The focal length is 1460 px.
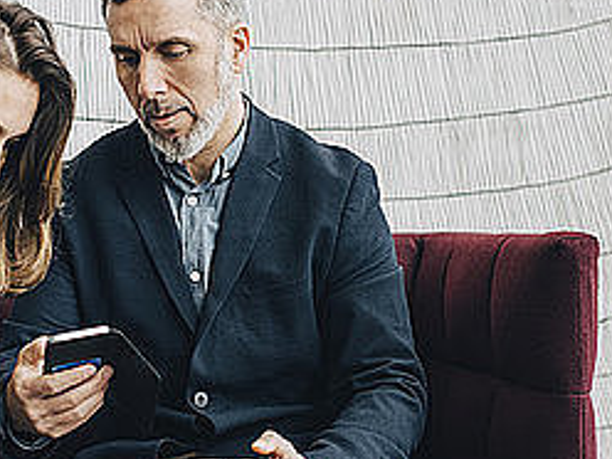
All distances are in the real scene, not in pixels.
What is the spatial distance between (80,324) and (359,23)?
3.41 feet

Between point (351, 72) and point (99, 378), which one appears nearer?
point (99, 378)

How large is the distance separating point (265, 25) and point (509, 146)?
553 millimetres

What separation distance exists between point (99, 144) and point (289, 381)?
19.7 inches

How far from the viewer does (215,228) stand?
7.45 feet

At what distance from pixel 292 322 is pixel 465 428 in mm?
301

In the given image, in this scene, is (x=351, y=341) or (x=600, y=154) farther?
(x=600, y=154)

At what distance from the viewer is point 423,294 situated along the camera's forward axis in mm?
2362

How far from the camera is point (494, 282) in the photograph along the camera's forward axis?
7.12ft

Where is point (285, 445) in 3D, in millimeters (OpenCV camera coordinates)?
(-27, 274, 1870)

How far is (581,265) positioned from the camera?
2.07 metres

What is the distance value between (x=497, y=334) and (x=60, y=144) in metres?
0.69

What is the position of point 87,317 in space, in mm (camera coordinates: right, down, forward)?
(-335, 135, 2226)

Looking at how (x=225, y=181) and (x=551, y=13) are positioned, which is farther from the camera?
(x=551, y=13)

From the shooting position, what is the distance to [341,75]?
2.95 metres

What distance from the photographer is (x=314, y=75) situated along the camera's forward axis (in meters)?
2.94

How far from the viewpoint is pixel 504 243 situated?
2.21 m

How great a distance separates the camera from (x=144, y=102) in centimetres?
221

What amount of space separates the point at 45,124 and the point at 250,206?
13.7 inches

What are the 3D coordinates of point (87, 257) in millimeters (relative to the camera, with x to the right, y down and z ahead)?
(-336, 44, 2237)

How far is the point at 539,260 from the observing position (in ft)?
6.85
